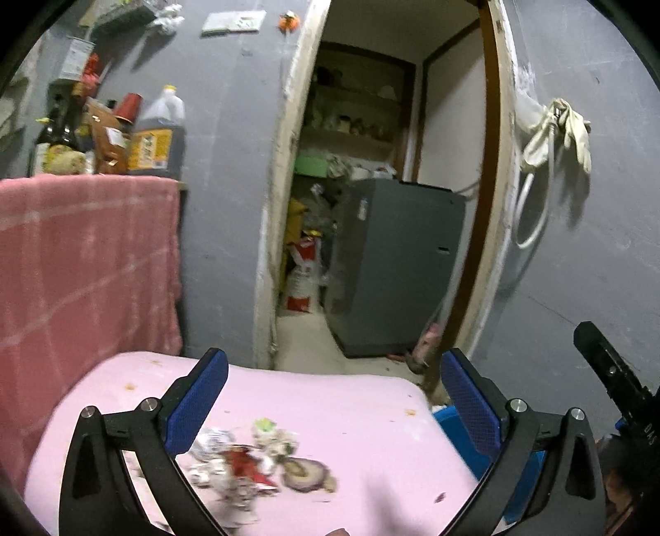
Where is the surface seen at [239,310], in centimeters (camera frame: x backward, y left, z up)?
(-65.0, 24.7, -9.0)

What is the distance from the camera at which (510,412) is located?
0.056m

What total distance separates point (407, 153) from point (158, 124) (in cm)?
171.9

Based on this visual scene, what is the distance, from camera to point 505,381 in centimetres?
69.8

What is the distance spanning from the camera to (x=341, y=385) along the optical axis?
1.026 ft

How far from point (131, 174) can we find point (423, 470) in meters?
0.729

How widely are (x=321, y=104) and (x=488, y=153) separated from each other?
4.533 ft

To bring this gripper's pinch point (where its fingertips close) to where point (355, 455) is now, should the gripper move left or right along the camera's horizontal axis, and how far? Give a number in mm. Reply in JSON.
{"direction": "right", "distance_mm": 24}

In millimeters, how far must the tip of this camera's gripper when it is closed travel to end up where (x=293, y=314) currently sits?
1472

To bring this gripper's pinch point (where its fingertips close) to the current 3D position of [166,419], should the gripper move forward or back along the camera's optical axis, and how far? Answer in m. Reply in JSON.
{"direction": "back", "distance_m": 0.076}

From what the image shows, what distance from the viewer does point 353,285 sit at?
44.09 inches

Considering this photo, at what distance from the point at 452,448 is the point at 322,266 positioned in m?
1.453

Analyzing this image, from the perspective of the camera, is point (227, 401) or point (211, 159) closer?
point (227, 401)

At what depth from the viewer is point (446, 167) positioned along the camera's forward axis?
50.02 inches

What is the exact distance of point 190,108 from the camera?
45.5cm

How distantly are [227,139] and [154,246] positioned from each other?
307 mm

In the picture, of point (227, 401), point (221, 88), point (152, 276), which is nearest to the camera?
point (227, 401)

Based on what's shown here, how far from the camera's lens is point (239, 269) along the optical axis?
2.014 ft

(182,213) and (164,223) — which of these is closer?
(164,223)

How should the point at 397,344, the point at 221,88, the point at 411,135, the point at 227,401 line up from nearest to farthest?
the point at 227,401
the point at 221,88
the point at 397,344
the point at 411,135

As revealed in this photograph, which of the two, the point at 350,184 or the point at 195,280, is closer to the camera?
the point at 195,280

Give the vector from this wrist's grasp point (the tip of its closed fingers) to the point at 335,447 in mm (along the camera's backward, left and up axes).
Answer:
(-82, -5, -135)

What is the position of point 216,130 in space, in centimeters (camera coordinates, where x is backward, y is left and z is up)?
(-49.1, 27.7, 35.7)

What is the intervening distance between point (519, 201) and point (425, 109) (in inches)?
55.70

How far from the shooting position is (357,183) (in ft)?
3.766

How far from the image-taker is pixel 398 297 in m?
1.123

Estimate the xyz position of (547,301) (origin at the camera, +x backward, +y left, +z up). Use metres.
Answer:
(-0.581, -0.686, -0.076)
